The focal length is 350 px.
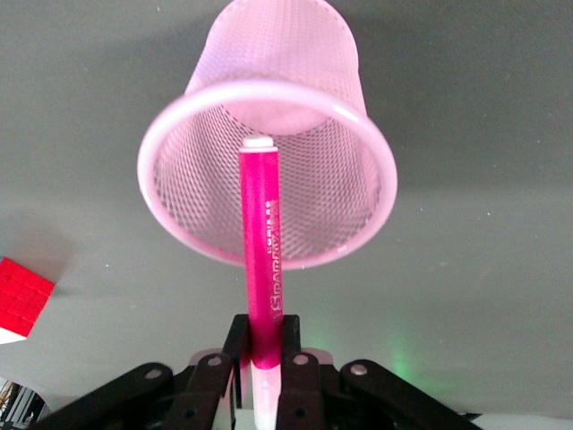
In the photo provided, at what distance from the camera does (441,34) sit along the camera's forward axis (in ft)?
0.558

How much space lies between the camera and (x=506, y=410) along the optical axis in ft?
2.306

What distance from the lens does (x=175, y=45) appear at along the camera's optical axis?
7.00 inches

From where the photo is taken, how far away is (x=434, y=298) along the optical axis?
368 mm

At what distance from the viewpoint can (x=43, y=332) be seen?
0.477m

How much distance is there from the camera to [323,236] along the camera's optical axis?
15.6cm

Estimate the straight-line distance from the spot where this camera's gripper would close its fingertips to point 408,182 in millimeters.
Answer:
152

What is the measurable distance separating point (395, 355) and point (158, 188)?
1.530ft

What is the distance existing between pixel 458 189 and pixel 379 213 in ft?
0.485

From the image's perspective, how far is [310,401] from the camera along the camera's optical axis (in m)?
0.089

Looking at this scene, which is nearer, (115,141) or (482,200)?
(115,141)

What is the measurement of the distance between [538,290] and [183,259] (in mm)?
354

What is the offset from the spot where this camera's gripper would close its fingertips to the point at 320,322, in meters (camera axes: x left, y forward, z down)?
(-0.049, 0.259, 0.065)

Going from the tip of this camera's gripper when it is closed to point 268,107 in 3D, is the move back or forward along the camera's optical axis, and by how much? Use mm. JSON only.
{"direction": "forward", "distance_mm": 34}

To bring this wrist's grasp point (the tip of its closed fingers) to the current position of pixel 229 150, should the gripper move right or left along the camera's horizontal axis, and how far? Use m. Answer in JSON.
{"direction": "left", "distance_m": 0.022}

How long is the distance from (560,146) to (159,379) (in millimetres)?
256

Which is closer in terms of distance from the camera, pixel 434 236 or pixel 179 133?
pixel 179 133

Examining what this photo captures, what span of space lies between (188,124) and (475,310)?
1.221ft

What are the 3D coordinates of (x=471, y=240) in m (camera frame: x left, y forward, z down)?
(-0.153, 0.290, 0.018)

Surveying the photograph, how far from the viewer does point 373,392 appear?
0.323 feet

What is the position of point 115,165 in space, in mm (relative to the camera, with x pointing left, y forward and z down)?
(121, 242, -38)

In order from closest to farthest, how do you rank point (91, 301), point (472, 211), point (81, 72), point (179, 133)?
1. point (179, 133)
2. point (81, 72)
3. point (472, 211)
4. point (91, 301)

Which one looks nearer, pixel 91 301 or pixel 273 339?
pixel 273 339

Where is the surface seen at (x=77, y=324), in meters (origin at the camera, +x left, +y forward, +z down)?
(0.278, 0.452, 0.139)

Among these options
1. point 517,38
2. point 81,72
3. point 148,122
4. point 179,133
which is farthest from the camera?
point 148,122

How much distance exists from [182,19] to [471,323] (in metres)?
0.424

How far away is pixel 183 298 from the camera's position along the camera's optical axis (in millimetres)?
386
